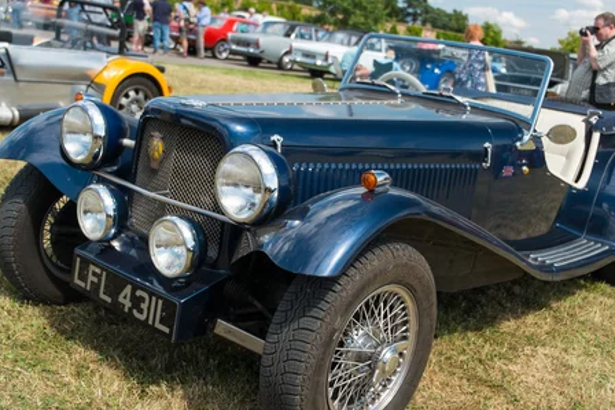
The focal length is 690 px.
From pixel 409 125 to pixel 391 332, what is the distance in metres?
0.95

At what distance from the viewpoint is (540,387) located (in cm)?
321

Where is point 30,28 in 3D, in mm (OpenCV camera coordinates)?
(-3017, -1934, 7572)

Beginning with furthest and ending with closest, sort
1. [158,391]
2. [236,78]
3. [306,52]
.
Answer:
[306,52] > [236,78] > [158,391]

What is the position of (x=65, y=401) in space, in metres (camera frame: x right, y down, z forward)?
(-0.94, 0.76, 2.70)

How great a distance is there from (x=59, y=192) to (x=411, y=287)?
1827 mm

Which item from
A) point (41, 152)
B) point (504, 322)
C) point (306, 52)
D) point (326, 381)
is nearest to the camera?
point (326, 381)

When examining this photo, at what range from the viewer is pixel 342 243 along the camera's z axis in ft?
7.44

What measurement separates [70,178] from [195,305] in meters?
1.15

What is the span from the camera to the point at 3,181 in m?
5.47

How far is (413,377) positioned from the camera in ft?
9.00

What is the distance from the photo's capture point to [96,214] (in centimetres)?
291

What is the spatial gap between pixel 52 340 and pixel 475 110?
8.02 ft

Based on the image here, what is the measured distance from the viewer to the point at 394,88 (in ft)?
13.0

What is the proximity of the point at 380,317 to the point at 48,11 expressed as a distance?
21.5ft

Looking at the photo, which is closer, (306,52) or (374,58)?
(374,58)

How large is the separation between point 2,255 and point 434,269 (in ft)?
6.61

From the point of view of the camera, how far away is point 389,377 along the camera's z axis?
2717 mm

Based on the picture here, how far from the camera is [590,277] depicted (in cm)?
480

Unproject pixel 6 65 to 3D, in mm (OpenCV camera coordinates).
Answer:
(-3041, -1415, 7016)

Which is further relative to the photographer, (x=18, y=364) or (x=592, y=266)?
(x=592, y=266)

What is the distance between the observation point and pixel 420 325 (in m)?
2.71

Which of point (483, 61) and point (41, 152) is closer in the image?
point (41, 152)
